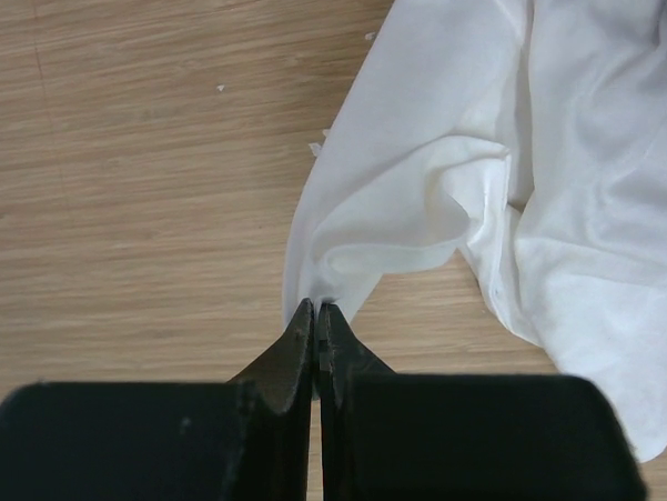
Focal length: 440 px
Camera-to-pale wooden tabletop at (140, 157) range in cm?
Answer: 24.9 cm
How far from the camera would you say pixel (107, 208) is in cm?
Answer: 26.2 cm
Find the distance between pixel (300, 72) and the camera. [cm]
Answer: 22.5 cm
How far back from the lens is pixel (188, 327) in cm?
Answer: 28.3 cm
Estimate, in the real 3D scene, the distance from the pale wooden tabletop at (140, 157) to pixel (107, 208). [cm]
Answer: 4.1 cm
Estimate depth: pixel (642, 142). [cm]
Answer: 19.5 cm
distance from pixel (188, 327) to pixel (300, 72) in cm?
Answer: 17.2 cm
